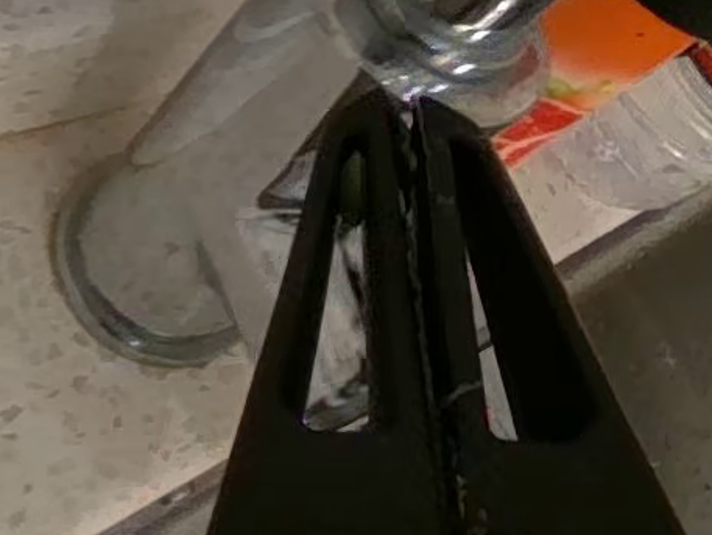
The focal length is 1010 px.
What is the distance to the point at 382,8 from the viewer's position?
14.1 centimetres

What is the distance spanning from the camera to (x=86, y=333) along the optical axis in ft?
0.699

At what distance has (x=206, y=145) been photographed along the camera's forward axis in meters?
0.174

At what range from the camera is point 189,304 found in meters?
0.207

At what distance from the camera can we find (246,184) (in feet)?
0.571

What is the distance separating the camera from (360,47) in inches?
5.64

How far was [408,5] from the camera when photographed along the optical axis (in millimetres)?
141

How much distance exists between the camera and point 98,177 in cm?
21.5

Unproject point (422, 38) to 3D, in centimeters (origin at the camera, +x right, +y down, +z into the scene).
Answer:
(1.0, -3.3, 14.2)

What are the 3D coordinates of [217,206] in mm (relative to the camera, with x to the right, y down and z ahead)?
(-25, -11, 180)

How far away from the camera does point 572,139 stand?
1.029 feet
